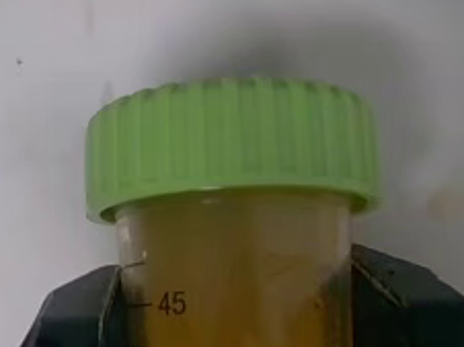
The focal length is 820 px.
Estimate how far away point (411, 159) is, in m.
0.115
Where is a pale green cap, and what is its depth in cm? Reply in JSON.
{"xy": [202, 136], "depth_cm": 8.5}
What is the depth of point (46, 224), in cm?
12.4
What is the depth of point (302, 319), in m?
0.085
